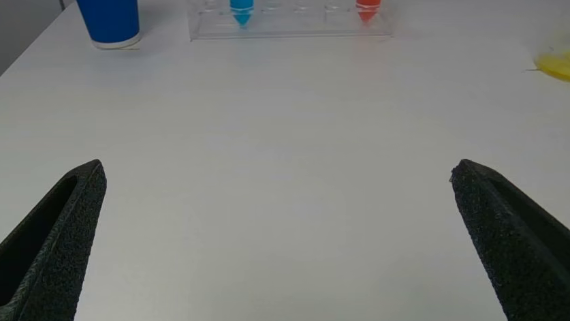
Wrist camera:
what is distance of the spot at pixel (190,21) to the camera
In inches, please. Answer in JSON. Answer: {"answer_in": 20.9}
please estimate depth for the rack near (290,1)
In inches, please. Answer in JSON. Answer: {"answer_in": 23.3}
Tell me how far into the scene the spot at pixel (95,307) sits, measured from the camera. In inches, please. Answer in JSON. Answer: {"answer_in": 9.3}
